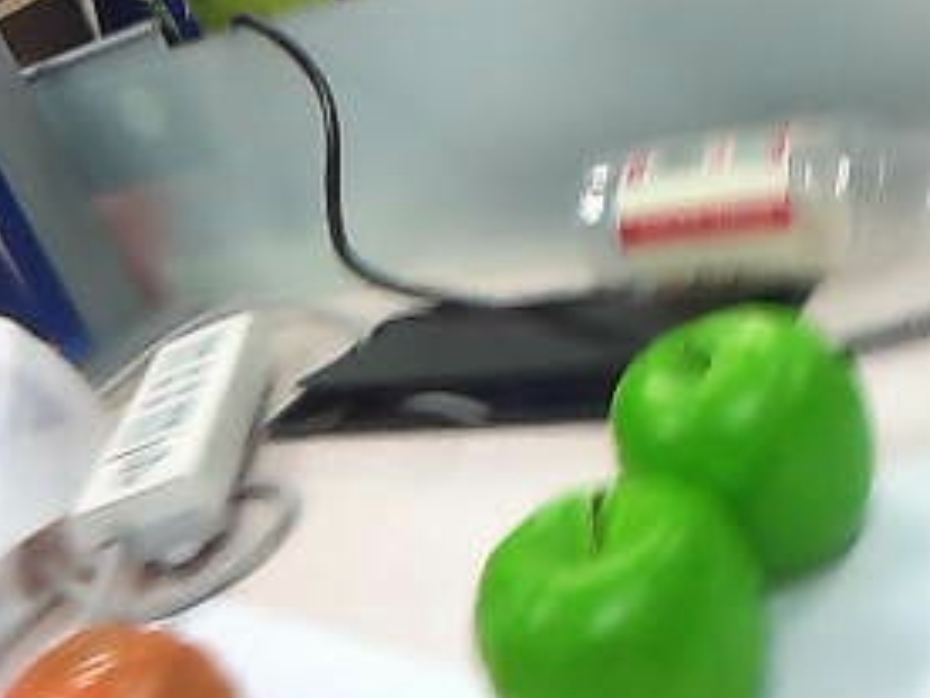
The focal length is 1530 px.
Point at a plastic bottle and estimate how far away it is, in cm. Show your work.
Position in the image: (803, 200)
Opposite edges: (816, 119), (821, 274)
Span in pixels = √((821 − 816)² + (274 − 119)²) = 155 px
Actual span ≈ 6.5 cm
Depth = focal length × actual span ÷ span in pixels = 1530 × 6.5 ÷ 155 = 64.2 cm
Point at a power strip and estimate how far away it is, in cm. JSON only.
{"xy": [160, 490], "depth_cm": 63.3}
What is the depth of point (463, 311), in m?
0.769
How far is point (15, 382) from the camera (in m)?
0.745
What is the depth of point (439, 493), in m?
0.622
